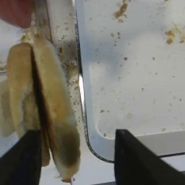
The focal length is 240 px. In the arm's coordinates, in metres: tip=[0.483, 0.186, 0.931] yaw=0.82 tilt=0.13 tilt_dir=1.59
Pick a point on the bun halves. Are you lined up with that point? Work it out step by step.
Bun halves: at (55, 100)
Going straight down, the gripper lands at: (77, 141)
Gap right in the image ≈ -0.011 m
Gap up in the image ≈ 0.022 m
Image right, in the arm's axes = (cos(yaw), sin(yaw)) = (cos(0.82), sin(0.82)) = (0.682, 0.731)
Image up, in the arm's axes = (-sin(yaw), cos(yaw)) = (-0.731, 0.682)
Move = gap right × image right + gap up × image up = -0.011 × (0.682, 0.731) + 0.022 × (-0.731, 0.682) = (-0.024, 0.007) m
Target = tip + move = (0.483, 0.186) + (-0.024, 0.007) = (0.459, 0.193) m
Length of the move = √((-0.024)² + 0.007²) = 0.025 m
Lined up (within 0.02 m)? 0.025 ≥ 0.02, so no
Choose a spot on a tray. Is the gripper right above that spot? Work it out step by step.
Tray: at (83, 112)
Going straight down, the gripper lands at: (77, 141)
Gap right in the image ≈ 0.014 m
Gap up in the image ≈ -0.017 m (measured in the arm's xy plane; from this camera angle, the point appears above the landing spot)
Image right, in the arm's axes = (cos(yaw), sin(yaw)) = (cos(0.82), sin(0.82)) = (0.682, 0.731)
Image up, in the arm's axes = (-sin(yaw), cos(yaw)) = (-0.731, 0.682)
Move = gap right × image right + gap up × image up = 0.014 × (0.682, 0.731) + (-0.017) × (-0.731, 0.682) = (0.022, -0.001) m
Target = tip + move = (0.483, 0.186) + (0.022, -0.001) = (0.505, 0.185) m
Length of the move = √(0.022² + (-0.001)²) = 0.022 m
Lined up (within 0.02 m)? 0.022 ≥ 0.02, so no
